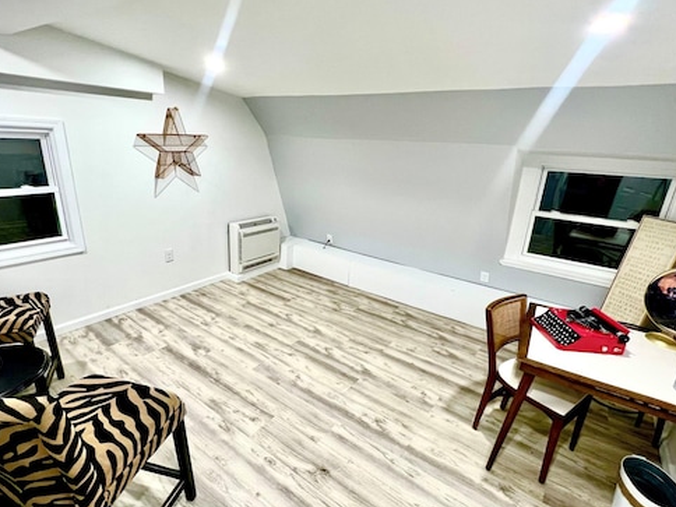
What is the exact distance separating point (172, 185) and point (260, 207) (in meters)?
1.20

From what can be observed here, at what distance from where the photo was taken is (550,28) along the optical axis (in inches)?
56.2

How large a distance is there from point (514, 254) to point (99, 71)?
3652mm

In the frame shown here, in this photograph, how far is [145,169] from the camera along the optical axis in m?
3.11

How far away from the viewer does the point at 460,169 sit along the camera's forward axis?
9.65ft

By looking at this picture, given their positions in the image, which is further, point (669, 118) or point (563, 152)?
point (563, 152)

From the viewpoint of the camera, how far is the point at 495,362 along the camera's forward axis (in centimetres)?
190

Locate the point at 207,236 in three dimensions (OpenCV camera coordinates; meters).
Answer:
(-1.45, -0.18, 3.82)

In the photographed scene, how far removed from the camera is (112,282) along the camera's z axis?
10.1 ft

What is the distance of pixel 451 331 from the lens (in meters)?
3.29

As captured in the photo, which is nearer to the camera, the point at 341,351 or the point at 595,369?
the point at 595,369

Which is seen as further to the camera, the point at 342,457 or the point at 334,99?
the point at 334,99

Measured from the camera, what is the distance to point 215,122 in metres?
3.57

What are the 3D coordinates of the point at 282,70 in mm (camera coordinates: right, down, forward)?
(-381, -1234, 2403)

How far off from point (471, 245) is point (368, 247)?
4.14 ft

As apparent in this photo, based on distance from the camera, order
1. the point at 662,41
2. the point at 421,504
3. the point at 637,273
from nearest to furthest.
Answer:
the point at 662,41 < the point at 421,504 < the point at 637,273

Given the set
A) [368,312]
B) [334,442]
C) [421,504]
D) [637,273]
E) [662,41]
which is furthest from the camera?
[368,312]

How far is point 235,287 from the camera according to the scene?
397cm

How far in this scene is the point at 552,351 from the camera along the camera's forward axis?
5.75 feet

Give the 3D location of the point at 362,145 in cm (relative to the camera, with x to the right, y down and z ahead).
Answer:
(22, -100, 332)

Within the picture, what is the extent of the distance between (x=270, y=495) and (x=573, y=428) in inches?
71.7

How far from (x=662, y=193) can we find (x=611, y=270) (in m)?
0.65

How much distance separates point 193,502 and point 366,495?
0.82 metres
